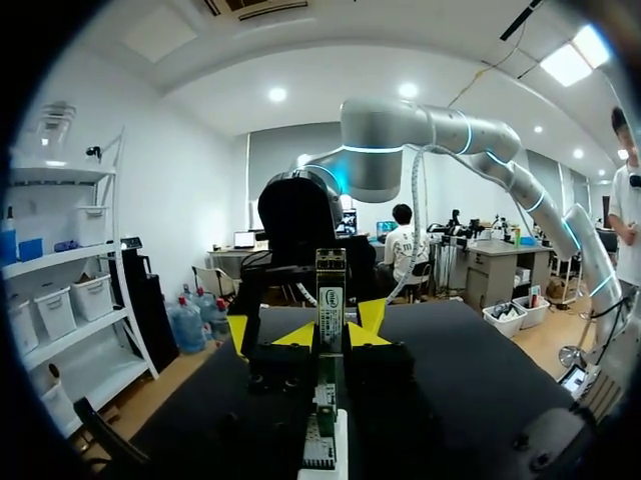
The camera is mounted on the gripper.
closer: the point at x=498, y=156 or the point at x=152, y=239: the point at x=498, y=156
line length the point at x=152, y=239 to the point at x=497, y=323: 3.2 m
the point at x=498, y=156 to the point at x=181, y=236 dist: 2.6 m
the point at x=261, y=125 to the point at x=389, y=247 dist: 2.6 m
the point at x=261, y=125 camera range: 2.7 m
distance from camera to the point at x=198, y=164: 2.2 m
